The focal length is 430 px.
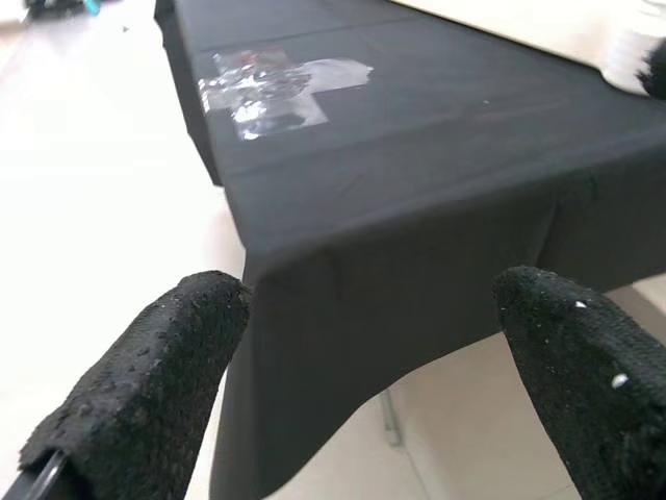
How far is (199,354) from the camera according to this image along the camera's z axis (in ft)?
0.245

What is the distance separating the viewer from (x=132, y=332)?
0.225 feet

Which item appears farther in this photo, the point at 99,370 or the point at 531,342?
the point at 531,342

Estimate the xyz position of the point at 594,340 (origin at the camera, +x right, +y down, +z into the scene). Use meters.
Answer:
(0.041, 0.014, 0.067)

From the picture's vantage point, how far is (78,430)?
0.053m

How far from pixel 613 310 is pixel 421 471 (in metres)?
0.832

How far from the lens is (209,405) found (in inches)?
3.21

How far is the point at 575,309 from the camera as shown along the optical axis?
0.073 meters

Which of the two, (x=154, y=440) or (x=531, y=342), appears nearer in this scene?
(x=154, y=440)

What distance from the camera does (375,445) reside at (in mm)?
829

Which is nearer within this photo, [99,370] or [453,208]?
[99,370]

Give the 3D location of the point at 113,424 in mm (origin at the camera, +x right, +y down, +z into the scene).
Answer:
(-29, 23, 55)

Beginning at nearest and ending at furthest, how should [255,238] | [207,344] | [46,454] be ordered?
[46,454]
[207,344]
[255,238]

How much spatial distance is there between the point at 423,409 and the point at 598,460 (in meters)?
0.869

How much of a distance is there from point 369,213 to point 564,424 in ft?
0.447

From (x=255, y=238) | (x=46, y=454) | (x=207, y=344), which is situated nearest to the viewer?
(x=46, y=454)

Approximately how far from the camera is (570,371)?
7.1 cm

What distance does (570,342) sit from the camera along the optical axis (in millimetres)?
71

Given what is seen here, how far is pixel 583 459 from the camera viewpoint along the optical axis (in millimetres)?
68

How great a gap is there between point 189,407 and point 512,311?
0.068 m

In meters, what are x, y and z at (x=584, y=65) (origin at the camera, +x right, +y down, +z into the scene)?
(0.174, -0.131, 0.294)

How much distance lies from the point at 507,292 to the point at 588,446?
0.035m
